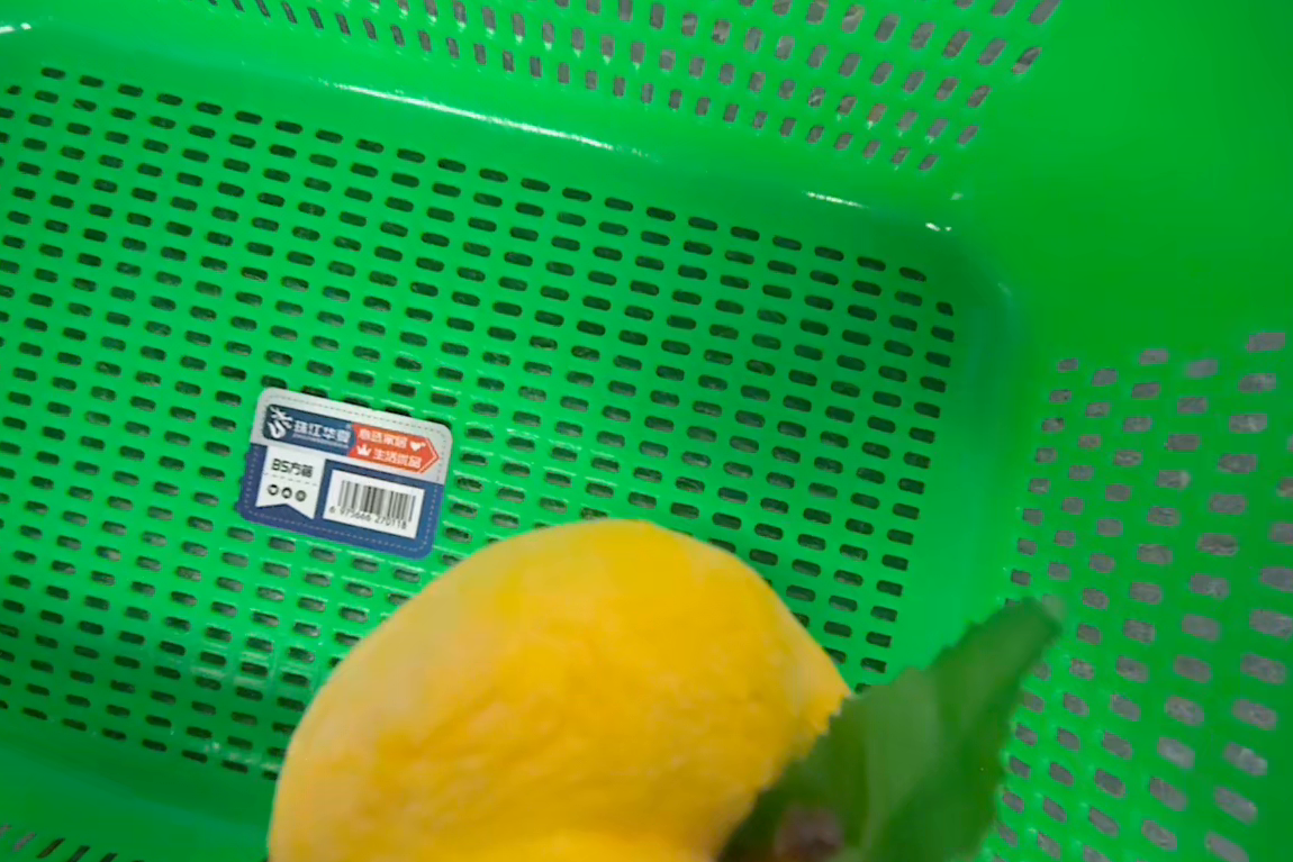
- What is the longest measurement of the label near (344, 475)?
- Estimated 0.056 meters.
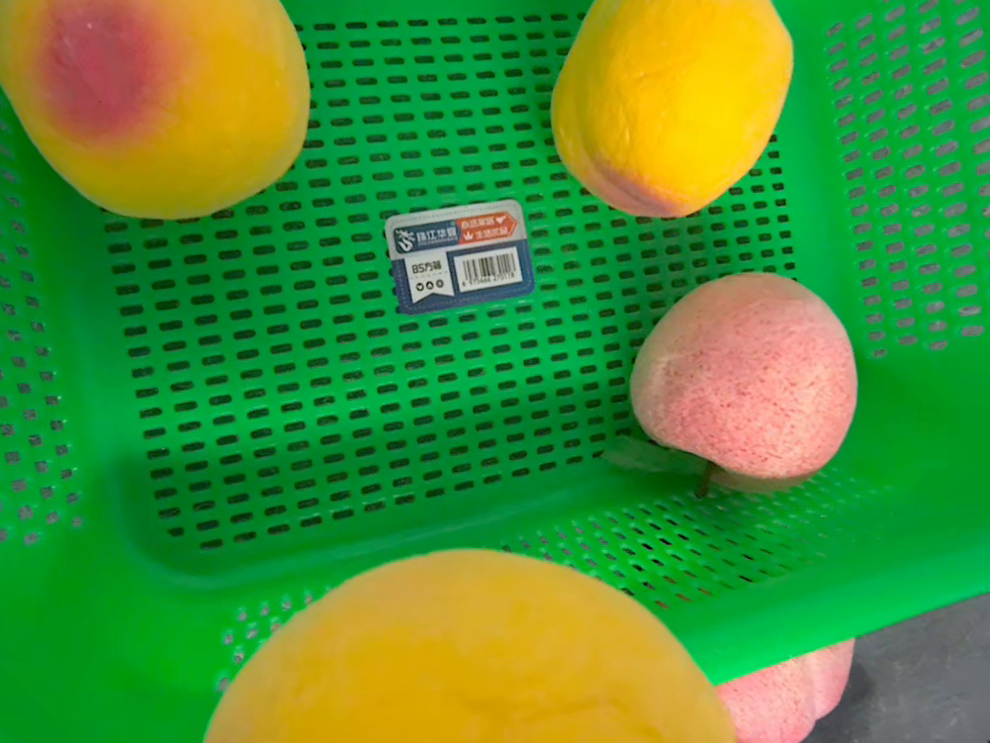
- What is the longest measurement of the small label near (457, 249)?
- Estimated 0.054 meters.
